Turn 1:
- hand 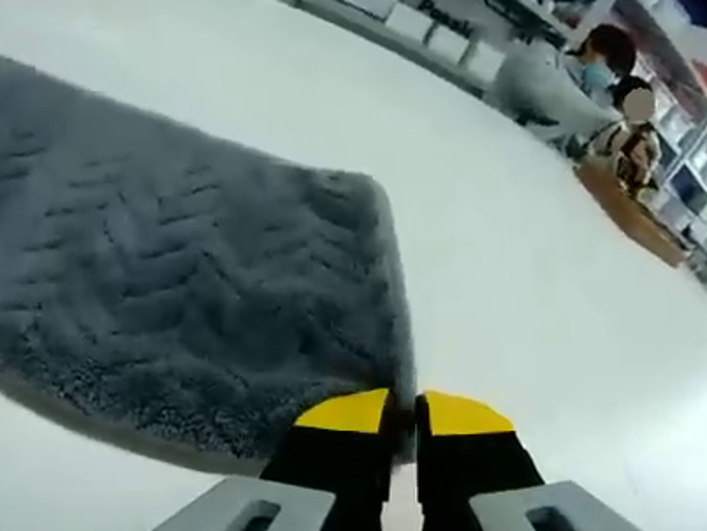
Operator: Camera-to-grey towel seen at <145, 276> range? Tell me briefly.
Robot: 12.5 centimetres or so.
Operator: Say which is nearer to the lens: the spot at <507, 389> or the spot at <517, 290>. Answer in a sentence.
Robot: It looks like the spot at <507, 389> is nearer.
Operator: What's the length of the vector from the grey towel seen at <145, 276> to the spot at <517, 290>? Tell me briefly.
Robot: ~24.1 centimetres
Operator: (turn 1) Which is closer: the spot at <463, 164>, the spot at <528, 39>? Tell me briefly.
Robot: The spot at <463, 164>, I think.
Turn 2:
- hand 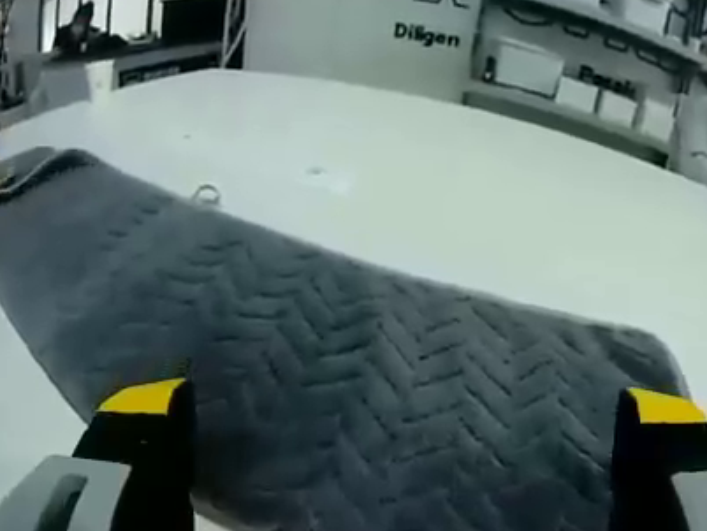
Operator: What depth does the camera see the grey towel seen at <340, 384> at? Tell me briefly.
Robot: Estimated at 16.5 centimetres.
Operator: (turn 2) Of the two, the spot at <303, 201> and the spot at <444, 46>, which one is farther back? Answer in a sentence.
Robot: The spot at <444, 46> lies farther out.
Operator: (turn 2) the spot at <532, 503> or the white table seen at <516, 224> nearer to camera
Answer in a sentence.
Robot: The nearer one is the spot at <532, 503>.
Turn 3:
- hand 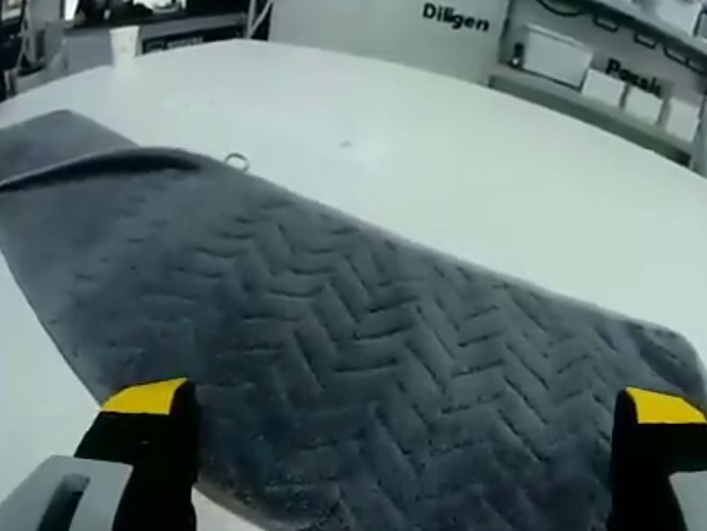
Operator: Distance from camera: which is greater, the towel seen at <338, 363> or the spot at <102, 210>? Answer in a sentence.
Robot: The spot at <102, 210> is the more distant one.
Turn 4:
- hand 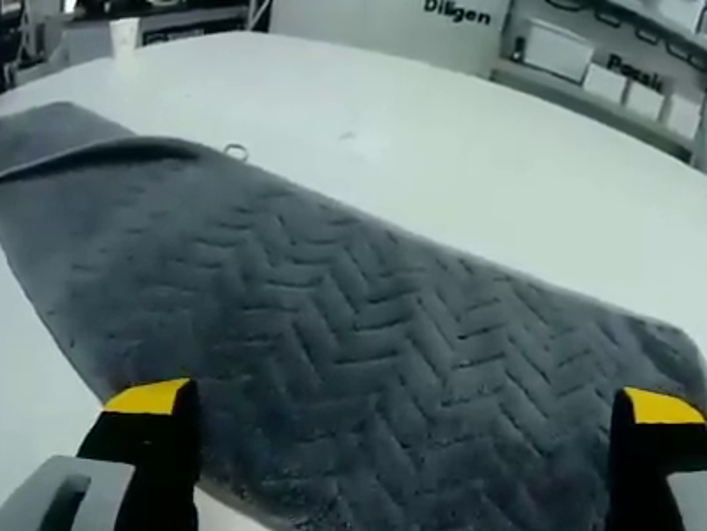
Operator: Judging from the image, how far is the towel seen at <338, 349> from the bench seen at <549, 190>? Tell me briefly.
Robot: About 29.7 centimetres.
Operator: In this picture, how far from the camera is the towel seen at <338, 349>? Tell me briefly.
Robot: Depth: 15.8 centimetres.
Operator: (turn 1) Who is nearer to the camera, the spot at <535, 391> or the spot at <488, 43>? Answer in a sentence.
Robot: The spot at <535, 391> is closer to the camera.
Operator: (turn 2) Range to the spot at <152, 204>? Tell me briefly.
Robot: About 27.8 centimetres.
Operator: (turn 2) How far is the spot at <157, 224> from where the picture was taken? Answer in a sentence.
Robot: It's about 25.7 centimetres away.
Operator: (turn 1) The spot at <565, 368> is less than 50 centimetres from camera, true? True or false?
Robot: True.
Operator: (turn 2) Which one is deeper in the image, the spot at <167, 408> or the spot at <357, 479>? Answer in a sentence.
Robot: I'd go with the spot at <357, 479>.
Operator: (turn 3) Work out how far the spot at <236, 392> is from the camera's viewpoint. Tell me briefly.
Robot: Close to 13.9 centimetres.
